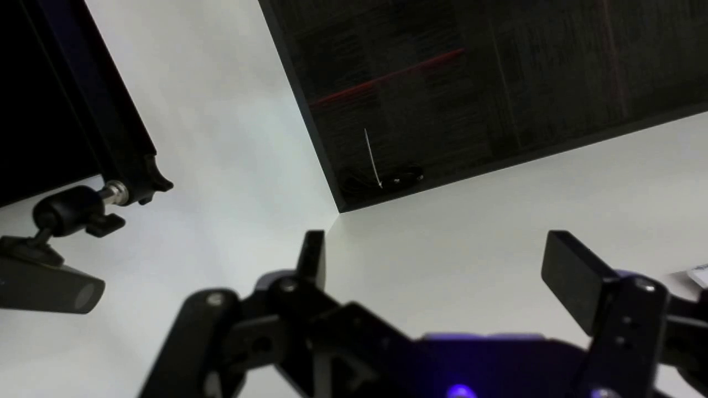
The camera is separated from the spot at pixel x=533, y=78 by 50.6 inches.
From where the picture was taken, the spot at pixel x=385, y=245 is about 40.9 inches away.
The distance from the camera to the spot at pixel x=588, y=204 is 35.9 inches.
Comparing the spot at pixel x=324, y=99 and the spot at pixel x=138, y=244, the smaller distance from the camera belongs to the spot at pixel x=138, y=244.
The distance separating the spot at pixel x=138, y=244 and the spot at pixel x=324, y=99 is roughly 36.5 inches.
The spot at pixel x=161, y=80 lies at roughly 27.1 inches from the camera.
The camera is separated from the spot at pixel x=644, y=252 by 26.8 inches.
